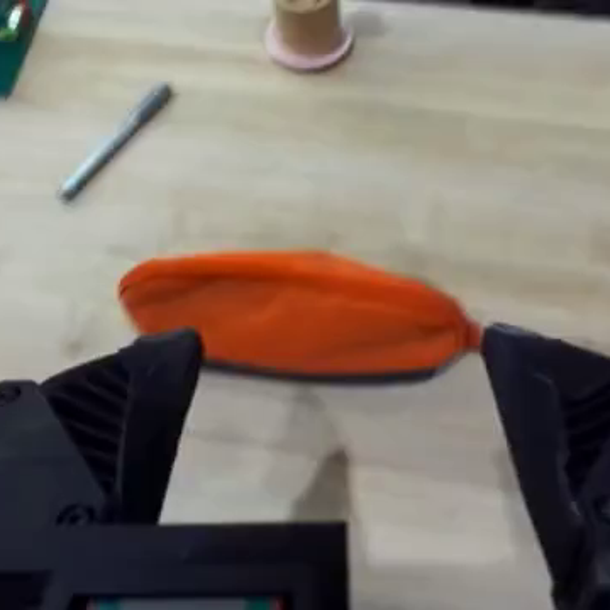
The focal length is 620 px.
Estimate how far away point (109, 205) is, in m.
0.515
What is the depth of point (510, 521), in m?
0.404
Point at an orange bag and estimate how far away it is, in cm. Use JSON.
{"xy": [299, 314], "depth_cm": 38.6}
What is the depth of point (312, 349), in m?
0.400
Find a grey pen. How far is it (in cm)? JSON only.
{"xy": [151, 104], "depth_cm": 54.7}
